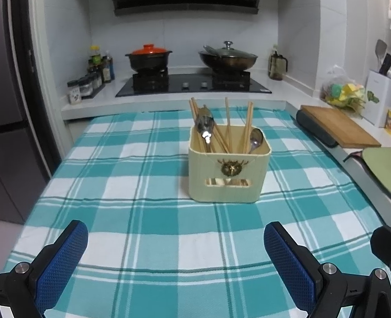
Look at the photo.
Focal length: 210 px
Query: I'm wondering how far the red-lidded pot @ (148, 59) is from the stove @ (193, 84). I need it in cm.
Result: About 25.7 cm
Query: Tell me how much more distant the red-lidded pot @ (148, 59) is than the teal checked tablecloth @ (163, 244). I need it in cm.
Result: About 58.3 cm
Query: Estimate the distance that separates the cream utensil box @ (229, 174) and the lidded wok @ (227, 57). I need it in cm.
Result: About 73.0 cm
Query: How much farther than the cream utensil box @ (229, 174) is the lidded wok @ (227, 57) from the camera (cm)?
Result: About 51.8 cm
